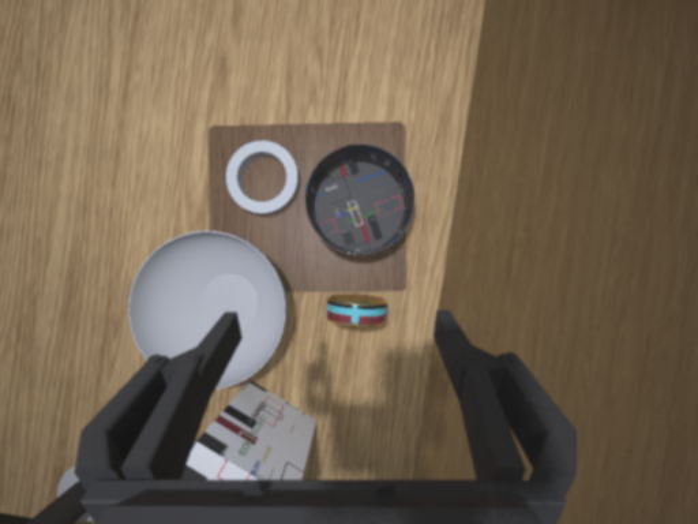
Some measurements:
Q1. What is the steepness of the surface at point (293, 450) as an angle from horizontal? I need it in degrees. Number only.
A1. 90

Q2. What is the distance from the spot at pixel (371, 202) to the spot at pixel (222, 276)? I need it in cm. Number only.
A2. 26

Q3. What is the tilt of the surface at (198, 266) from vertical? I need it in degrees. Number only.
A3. 55

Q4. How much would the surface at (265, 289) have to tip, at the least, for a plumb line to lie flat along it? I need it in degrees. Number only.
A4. 58

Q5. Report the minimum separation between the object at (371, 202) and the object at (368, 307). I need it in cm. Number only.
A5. 6

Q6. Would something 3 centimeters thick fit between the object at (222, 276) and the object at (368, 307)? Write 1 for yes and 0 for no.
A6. 1

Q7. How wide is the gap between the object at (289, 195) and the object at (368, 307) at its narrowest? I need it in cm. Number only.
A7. 15

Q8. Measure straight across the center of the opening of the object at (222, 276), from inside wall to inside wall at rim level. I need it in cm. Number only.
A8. 21

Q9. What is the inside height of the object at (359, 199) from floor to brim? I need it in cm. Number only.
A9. 6

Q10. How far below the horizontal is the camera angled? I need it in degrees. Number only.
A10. 89

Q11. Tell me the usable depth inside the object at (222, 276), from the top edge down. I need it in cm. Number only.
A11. 7

